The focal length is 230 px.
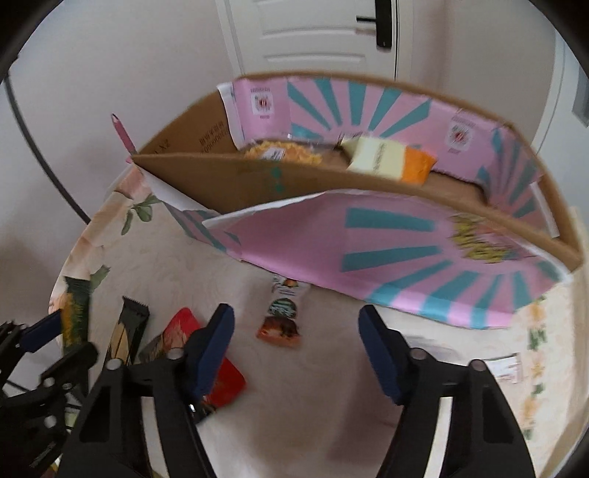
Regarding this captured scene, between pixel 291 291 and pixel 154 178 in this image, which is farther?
pixel 291 291

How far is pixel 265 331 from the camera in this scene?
14.9cm

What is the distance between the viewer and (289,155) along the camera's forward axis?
0.675ft

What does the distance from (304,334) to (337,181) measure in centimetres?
10.7

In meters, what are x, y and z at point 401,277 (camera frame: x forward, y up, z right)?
(0.124, -0.016, 0.064)

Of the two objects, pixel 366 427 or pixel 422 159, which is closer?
pixel 366 427

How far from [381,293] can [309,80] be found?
214 mm

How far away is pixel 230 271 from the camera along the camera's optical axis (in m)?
0.183

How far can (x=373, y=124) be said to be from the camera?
0.200m

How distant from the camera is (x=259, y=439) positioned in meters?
0.109

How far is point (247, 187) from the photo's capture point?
0.107 m

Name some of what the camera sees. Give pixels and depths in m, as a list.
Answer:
- slim dark bar (129, 331): 0.150 m
- small sachet (282, 313): 0.152 m
- cardboard divider (258, 180): 0.101 m
- yellow-patterned pack (284, 153): 0.209 m

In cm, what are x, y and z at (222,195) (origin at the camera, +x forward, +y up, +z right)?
(12.0, 3.1, -4.1)

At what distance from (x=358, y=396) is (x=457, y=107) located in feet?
0.851

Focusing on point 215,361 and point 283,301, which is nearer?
point 215,361

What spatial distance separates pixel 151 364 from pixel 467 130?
294 mm

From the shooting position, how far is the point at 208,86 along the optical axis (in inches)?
31.56

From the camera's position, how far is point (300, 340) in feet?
0.481
